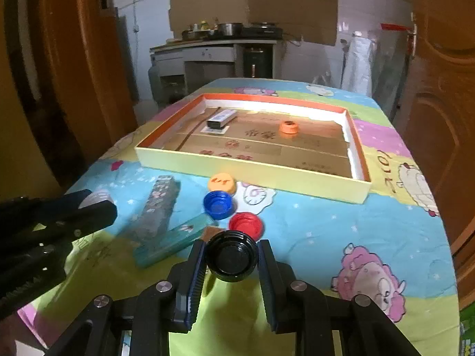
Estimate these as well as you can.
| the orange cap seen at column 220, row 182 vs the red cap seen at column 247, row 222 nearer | The red cap. |
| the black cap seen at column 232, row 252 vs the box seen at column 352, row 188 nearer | The black cap. |
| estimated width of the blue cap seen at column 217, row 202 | 29 millimetres. |
